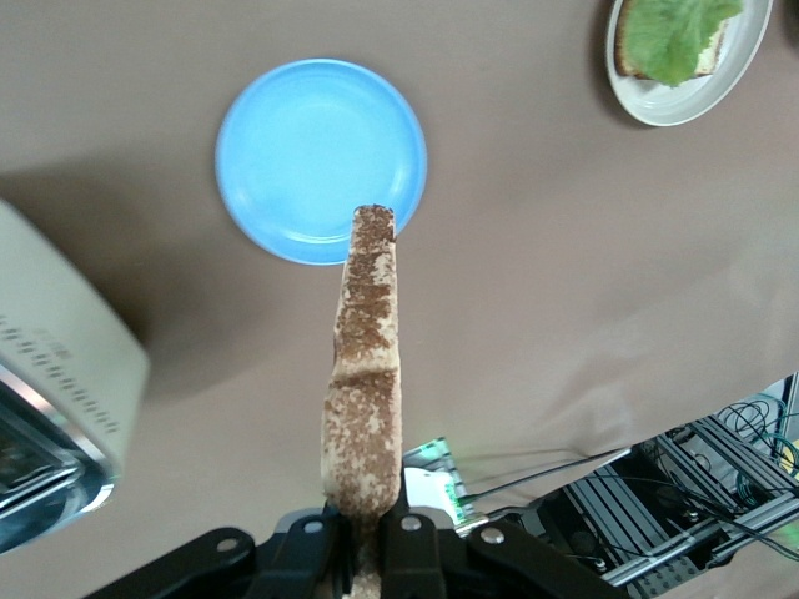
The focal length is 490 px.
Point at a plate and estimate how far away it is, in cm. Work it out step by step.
Location: (320, 140)
Endpoints: (227, 209), (411, 109)
Apparent span = √((411 - 227)² + (209 - 109)²) = 209 px
Real span ≈ 20.0 cm
Distance = focal length · real span / apparent span = 490 · 20.0 / 209 = 46.9 cm
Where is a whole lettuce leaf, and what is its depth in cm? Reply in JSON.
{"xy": [667, 31], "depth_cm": 49.3}
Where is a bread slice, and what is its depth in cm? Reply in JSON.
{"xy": [708, 59], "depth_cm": 53.3}
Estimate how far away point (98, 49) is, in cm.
39.2
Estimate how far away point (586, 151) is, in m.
0.566
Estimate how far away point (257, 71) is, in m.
0.432
